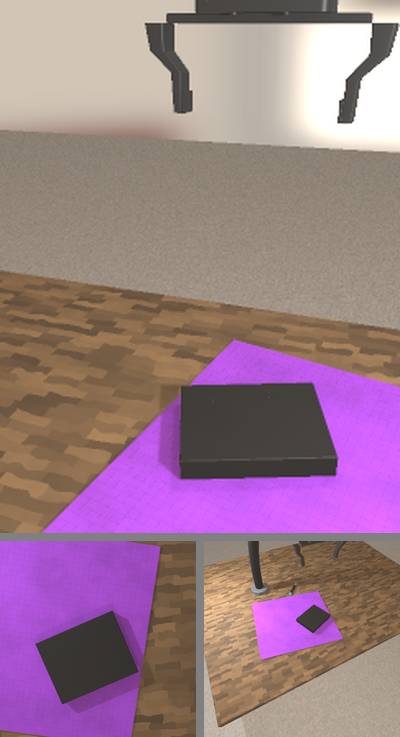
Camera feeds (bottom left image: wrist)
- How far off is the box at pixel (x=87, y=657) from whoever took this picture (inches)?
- 15.2 inches.
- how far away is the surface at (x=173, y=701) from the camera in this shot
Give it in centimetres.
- 42.1 centimetres.
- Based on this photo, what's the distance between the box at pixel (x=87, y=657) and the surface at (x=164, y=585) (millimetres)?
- 167 millimetres.
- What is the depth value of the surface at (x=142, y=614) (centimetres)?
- 40.7 centimetres.
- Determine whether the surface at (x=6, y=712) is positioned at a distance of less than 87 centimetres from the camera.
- Yep.
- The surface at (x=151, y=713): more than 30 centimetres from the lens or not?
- Yep.
